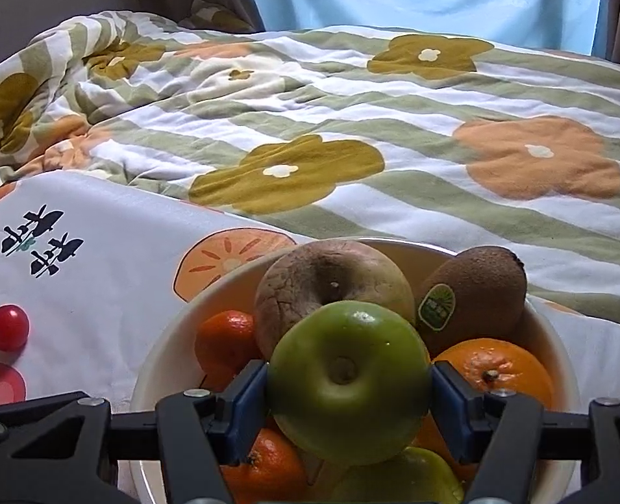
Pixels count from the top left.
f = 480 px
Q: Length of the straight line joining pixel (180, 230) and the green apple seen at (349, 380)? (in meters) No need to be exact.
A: 0.27
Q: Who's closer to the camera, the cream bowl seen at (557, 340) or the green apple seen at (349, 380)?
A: green apple
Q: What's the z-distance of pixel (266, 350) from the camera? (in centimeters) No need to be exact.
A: 20
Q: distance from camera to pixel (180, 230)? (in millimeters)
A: 362
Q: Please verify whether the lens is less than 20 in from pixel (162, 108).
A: No.
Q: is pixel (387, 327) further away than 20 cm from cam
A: No.
